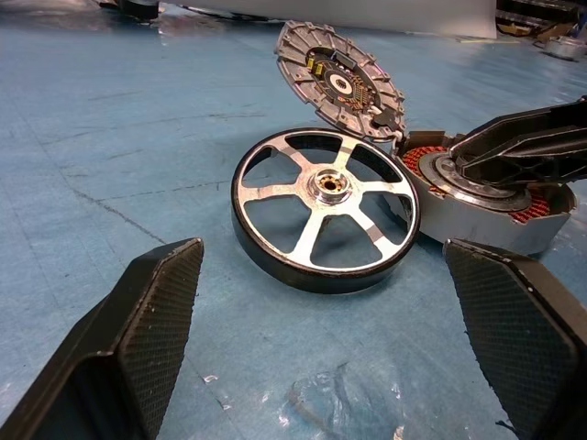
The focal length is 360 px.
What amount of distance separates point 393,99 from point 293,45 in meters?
0.073

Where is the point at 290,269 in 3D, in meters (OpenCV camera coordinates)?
(-0.001, 0.018, 0.136)

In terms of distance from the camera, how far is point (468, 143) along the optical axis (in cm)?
19.4

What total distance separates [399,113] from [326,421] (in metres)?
0.180

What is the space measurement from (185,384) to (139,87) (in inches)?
10.20

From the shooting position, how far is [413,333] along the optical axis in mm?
137

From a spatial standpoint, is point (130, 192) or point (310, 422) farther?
point (130, 192)

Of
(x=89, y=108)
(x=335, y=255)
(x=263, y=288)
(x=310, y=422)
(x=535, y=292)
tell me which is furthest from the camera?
(x=89, y=108)

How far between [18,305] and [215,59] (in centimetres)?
34.4

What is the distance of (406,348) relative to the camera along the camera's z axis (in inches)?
5.12

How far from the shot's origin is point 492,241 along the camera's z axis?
0.534 feet

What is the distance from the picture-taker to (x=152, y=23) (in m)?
0.484

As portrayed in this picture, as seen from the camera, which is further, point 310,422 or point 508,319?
point 310,422

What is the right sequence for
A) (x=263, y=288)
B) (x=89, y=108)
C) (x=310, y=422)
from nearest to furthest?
1. (x=310, y=422)
2. (x=263, y=288)
3. (x=89, y=108)

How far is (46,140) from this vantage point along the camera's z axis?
20.1 centimetres

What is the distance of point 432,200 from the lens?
0.165 m

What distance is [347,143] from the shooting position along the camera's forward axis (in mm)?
178

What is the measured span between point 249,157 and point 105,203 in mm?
70

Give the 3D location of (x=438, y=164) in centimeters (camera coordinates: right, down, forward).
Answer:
(7.9, -3.1, 19.5)

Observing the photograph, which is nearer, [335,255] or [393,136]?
[335,255]

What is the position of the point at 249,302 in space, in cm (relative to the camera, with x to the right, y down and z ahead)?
(-1.6, 3.0, 13.4)

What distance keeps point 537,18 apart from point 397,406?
147.2 cm

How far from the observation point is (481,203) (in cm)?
17.3
